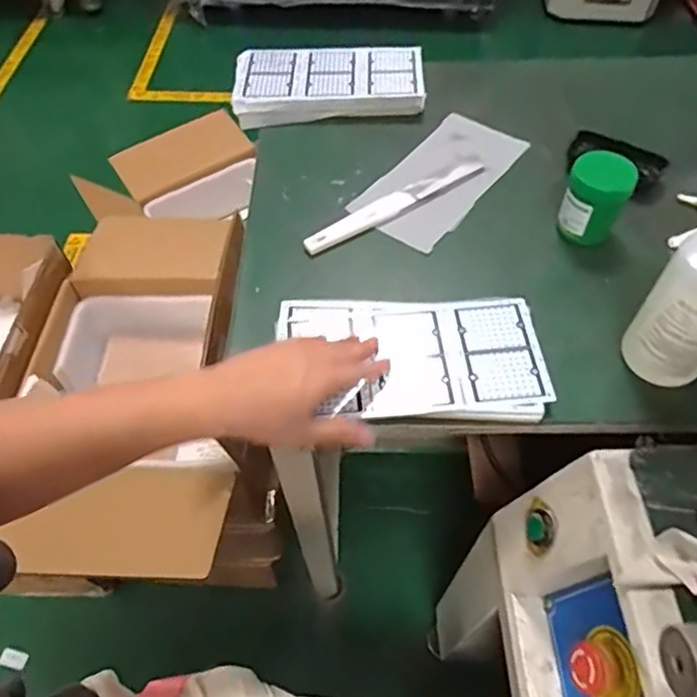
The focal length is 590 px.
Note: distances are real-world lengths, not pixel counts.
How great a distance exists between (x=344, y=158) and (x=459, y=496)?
772mm

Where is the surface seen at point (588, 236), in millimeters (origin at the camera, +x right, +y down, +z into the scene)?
(260, -121, 639)

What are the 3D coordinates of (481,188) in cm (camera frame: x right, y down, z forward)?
(16.0, -19.2, 70.8)

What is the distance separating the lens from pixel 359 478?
1275 millimetres

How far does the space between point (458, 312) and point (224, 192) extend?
3.195 feet

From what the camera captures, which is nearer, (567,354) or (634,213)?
(567,354)

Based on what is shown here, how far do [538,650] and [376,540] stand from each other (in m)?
0.713

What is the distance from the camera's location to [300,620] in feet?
3.311

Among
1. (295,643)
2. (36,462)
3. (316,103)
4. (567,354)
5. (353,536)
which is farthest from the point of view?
(353,536)

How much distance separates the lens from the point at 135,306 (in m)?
0.933

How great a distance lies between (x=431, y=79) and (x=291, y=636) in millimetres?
905

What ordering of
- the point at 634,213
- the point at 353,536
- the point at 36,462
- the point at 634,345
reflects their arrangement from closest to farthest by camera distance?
the point at 36,462 → the point at 634,345 → the point at 634,213 → the point at 353,536

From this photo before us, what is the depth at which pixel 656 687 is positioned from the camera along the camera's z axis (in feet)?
1.319

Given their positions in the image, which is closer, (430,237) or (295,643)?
(430,237)

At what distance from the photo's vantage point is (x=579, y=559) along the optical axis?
1.586 ft

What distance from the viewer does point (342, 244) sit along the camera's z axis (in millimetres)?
653

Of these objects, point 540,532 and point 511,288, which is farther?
point 511,288

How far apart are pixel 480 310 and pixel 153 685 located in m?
0.466

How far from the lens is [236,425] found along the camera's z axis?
43.5cm

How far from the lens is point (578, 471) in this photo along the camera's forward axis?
51.1 cm

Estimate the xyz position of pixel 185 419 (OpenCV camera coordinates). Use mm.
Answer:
(-115, 50, 416)

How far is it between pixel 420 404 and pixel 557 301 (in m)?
0.232

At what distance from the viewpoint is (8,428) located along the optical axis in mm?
369
